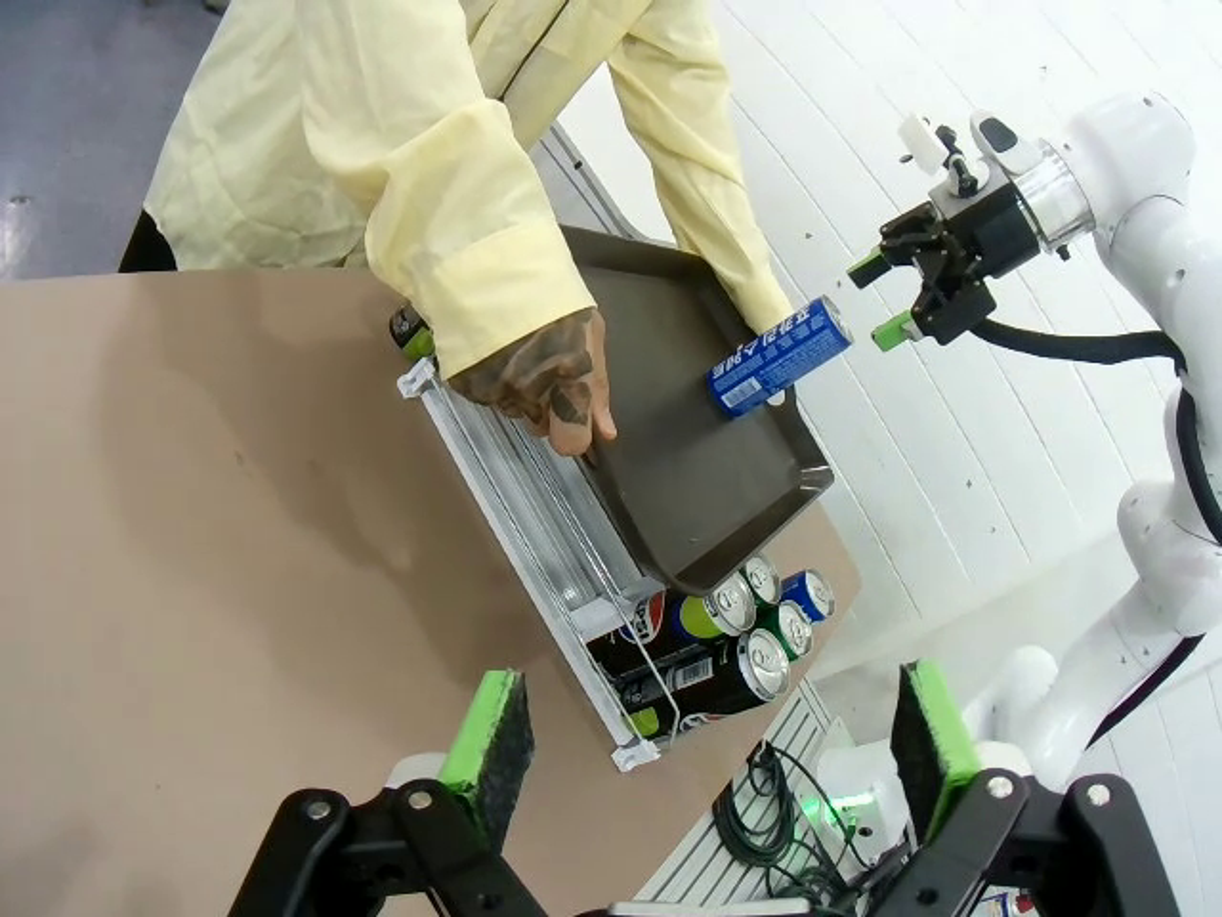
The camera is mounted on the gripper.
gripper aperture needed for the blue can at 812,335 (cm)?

5.0 cm

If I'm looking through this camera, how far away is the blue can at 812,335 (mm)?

564 mm

